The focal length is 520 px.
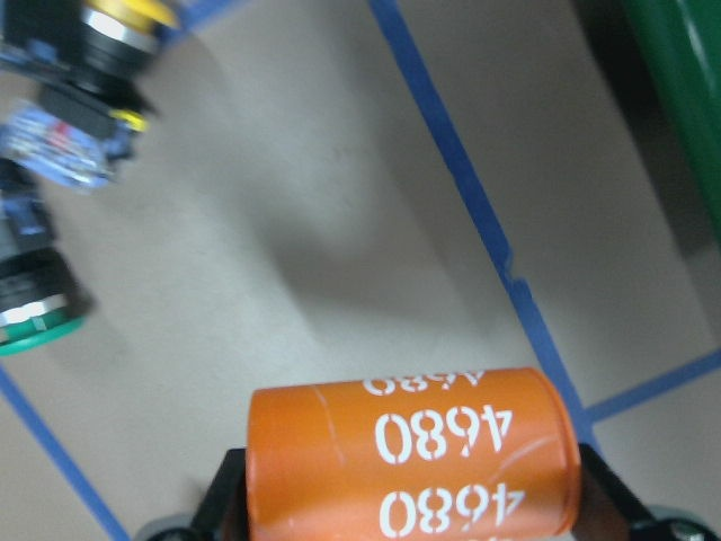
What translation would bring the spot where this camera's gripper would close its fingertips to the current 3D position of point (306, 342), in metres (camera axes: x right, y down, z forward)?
(-0.039, -0.024, 0.089)

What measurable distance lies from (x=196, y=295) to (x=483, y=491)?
16.5 cm

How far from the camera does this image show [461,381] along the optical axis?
14.0 centimetres

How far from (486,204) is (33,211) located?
195 mm

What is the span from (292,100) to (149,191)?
0.247 ft

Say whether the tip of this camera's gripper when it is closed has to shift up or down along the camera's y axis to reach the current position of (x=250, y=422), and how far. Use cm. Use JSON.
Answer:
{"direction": "up", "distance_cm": 2.0}

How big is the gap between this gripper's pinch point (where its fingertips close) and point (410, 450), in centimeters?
3.9

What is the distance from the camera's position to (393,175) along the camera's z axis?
0.23 m

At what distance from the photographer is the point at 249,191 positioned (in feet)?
0.76

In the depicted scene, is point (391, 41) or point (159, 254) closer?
point (391, 41)

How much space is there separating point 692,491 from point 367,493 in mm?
231

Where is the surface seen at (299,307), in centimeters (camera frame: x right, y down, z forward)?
(-3.0, 1.6, 24.5)

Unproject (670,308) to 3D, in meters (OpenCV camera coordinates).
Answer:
(0.142, 0.016, 0.242)

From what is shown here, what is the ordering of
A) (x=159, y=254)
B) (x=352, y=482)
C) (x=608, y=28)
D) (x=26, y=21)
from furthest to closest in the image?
(x=159, y=254) → (x=608, y=28) → (x=26, y=21) → (x=352, y=482)

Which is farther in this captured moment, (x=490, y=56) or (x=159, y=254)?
(x=159, y=254)

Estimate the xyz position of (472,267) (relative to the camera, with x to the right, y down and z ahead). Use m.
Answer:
(0.050, -0.002, 0.238)

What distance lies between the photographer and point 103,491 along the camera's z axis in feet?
0.89

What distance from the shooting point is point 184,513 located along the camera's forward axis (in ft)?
0.89

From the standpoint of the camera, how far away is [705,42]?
0.483 ft

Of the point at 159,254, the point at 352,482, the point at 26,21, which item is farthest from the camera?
the point at 159,254

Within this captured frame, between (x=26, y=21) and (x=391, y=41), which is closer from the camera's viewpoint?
(x=26, y=21)

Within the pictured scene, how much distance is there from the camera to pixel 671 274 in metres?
0.24

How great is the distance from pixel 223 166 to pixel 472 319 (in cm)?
13.3

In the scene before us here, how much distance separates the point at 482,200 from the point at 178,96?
0.14m

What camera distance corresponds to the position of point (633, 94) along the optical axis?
0.22m

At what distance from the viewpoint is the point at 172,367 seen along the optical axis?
25.3 centimetres

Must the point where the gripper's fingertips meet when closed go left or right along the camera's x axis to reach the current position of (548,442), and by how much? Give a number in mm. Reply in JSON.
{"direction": "right", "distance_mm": 33}
